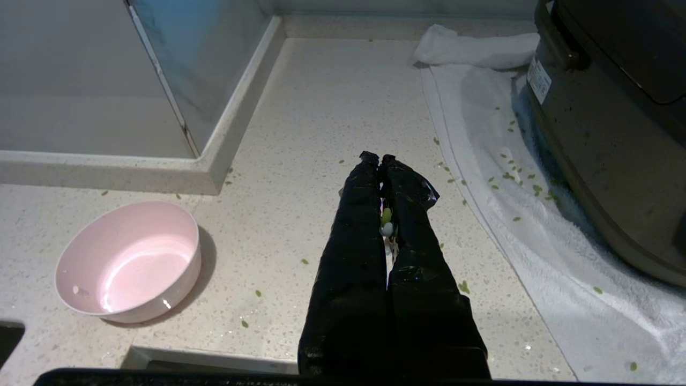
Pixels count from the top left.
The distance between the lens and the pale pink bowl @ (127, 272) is 0.34 metres.
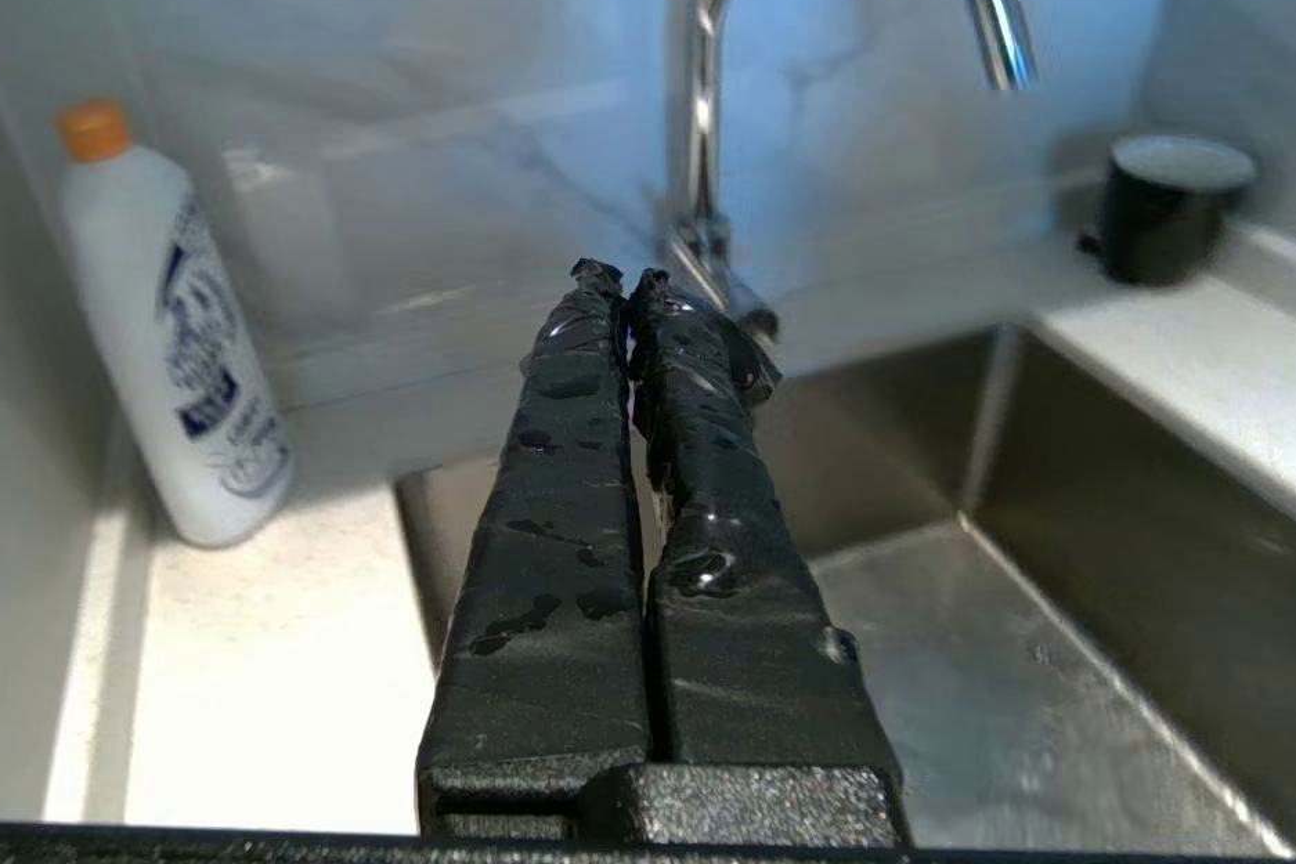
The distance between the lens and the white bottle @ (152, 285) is 0.48 metres.
